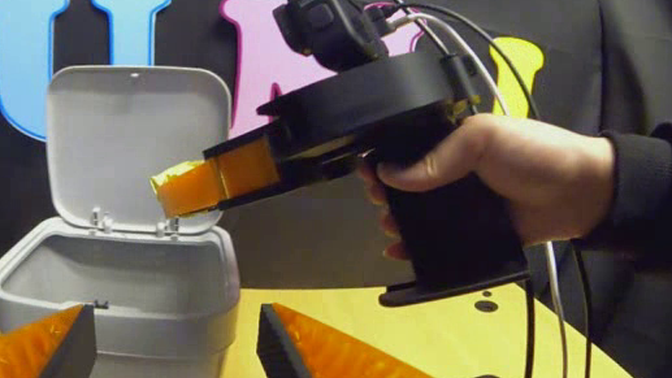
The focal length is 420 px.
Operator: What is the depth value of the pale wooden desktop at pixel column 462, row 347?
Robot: Roughly 708 mm from the viewpoint.
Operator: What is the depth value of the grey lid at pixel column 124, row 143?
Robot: Roughly 378 mm from the viewpoint.
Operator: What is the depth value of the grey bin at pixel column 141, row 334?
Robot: Roughly 248 mm from the viewpoint.
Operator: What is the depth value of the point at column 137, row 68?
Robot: Roughly 350 mm from the viewpoint.
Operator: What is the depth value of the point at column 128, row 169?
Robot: Roughly 391 mm from the viewpoint.
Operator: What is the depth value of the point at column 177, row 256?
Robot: Roughly 443 mm from the viewpoint.
